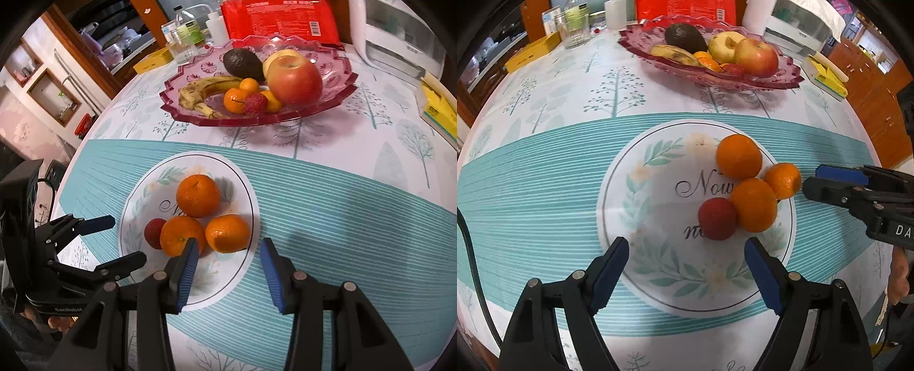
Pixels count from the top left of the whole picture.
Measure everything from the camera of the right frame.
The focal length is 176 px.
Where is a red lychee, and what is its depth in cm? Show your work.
Position in the image: (717, 218)
Edge pixels: (713, 198), (722, 240)
Apparent span = √((722 - 713)² + (240 - 198)²) = 43 px
True span ≈ 3.4 cm
Distance from the camera = focal length × true span / apparent span = 176 × 3.4 / 43 = 13.9 cm
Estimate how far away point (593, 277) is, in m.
0.069
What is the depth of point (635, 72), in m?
0.219
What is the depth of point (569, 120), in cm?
17.7
